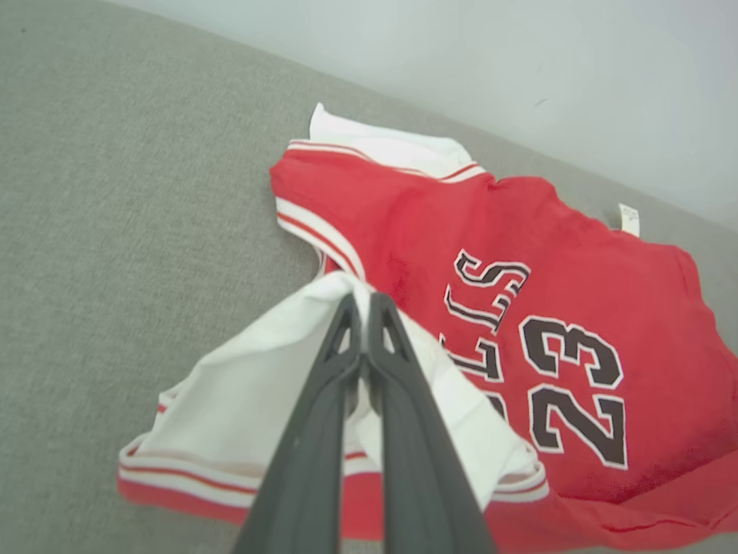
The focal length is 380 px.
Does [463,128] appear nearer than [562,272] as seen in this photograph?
No

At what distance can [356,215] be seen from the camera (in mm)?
224

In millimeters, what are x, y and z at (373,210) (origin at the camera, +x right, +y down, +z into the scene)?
(3, -41, 231)

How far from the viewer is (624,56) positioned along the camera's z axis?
1.437ft

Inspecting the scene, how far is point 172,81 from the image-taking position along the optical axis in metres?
0.272

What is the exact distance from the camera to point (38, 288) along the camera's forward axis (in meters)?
0.172

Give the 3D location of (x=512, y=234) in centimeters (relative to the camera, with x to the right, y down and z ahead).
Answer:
(10.2, -3.1, 27.0)

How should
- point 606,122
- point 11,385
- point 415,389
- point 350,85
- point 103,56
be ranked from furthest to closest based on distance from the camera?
point 606,122
point 350,85
point 103,56
point 11,385
point 415,389

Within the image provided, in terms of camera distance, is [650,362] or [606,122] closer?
[650,362]

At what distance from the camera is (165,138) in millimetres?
239

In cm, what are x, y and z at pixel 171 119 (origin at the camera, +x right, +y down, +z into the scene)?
(-13.7, -10.9, 25.0)

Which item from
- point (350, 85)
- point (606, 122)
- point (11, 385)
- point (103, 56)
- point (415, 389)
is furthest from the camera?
point (606, 122)

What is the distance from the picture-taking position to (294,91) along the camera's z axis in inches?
12.38

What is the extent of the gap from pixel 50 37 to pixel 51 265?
218 millimetres

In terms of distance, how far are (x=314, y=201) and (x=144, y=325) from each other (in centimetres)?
11.1

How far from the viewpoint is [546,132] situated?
1.746 ft

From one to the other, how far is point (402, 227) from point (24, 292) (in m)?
0.203

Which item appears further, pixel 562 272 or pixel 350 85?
pixel 350 85

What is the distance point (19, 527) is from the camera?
0.137 m

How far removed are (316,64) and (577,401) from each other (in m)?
0.450

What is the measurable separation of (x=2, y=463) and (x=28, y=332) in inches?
2.18

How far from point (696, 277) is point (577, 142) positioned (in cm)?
27.4

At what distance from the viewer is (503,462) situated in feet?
0.438
